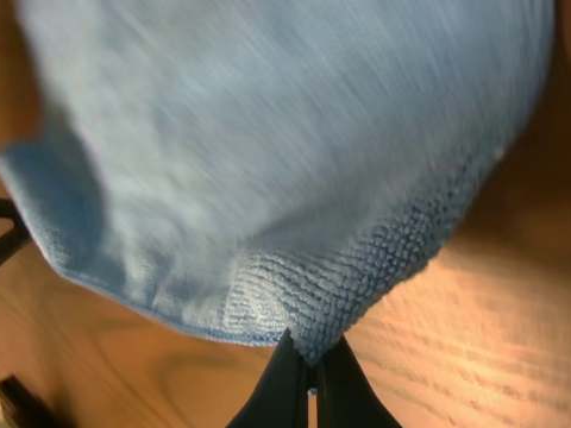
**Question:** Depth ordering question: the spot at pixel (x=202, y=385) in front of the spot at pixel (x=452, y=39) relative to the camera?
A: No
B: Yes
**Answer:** A

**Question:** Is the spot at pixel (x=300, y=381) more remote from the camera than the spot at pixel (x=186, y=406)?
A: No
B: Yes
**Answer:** A

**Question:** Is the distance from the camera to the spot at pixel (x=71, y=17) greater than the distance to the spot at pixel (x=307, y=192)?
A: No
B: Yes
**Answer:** B

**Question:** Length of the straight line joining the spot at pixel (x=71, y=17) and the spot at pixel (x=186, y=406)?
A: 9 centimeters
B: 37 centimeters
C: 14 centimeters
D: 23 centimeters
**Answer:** D

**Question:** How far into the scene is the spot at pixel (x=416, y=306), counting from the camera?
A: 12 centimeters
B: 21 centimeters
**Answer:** A

